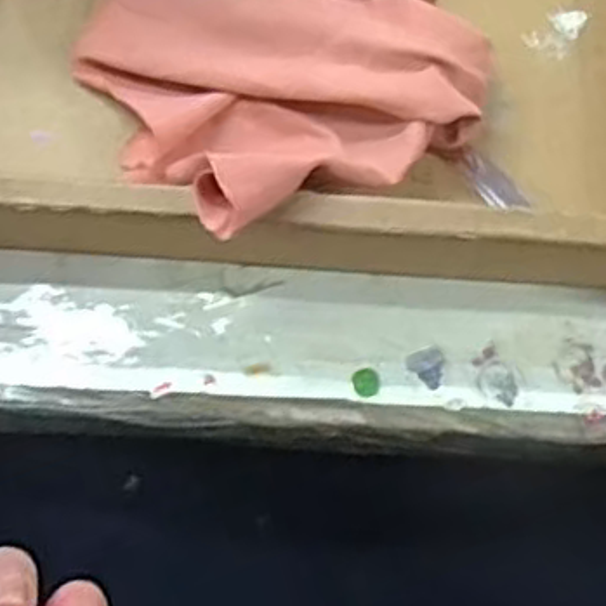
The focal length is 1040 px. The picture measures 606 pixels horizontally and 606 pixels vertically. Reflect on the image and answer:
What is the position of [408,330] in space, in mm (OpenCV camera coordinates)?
(41, 10, 409)

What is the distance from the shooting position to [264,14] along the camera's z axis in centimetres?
42.4

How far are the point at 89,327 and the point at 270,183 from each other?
10.8 centimetres

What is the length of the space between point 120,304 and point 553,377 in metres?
0.169

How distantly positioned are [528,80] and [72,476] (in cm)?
27.2

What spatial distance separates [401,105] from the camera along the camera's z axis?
15.58 inches

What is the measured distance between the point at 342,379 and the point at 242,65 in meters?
0.130

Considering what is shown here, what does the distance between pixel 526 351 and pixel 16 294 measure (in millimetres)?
198

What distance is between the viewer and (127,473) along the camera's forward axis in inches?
20.44

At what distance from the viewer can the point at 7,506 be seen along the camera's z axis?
0.487 meters

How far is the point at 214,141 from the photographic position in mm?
420

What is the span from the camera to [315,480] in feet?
1.798

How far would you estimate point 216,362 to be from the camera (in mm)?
408

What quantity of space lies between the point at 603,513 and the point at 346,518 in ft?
0.437

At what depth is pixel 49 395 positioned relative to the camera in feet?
1.343

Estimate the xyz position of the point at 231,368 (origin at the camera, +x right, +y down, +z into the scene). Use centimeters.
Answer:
(-2.6, 2.4, 40.7)

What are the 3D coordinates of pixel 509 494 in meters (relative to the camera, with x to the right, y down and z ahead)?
(0.109, 0.099, 0.559)

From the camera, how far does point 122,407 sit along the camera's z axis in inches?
16.06
